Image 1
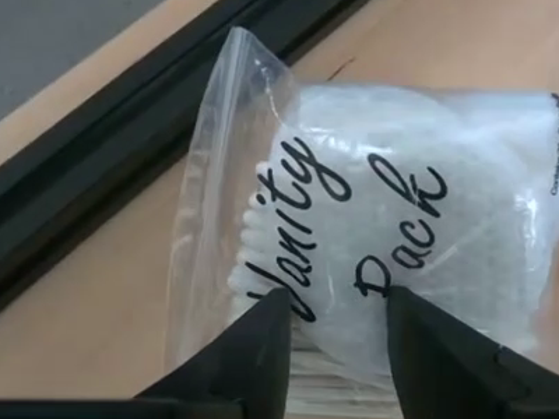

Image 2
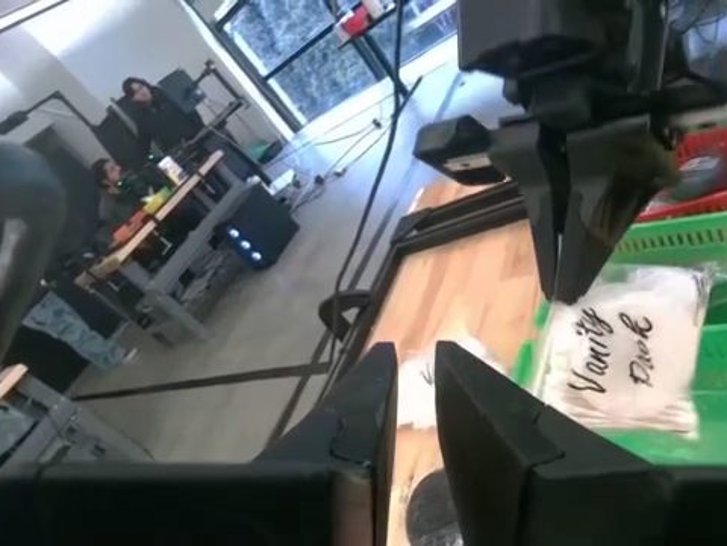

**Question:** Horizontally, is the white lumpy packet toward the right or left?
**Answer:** right

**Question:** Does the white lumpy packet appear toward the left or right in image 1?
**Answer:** right

